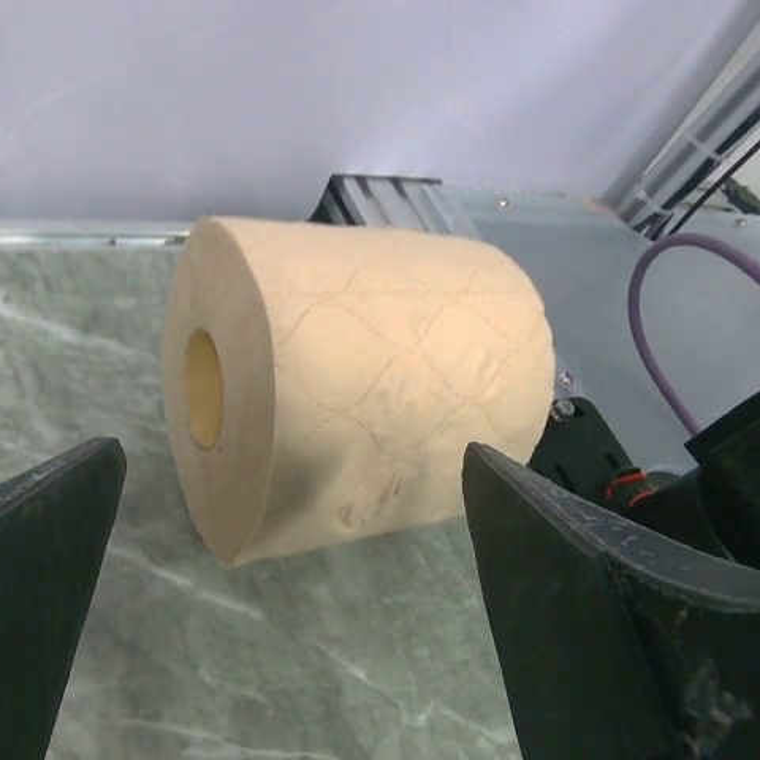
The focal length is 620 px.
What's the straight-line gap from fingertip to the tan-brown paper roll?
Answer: ~0.036 m.
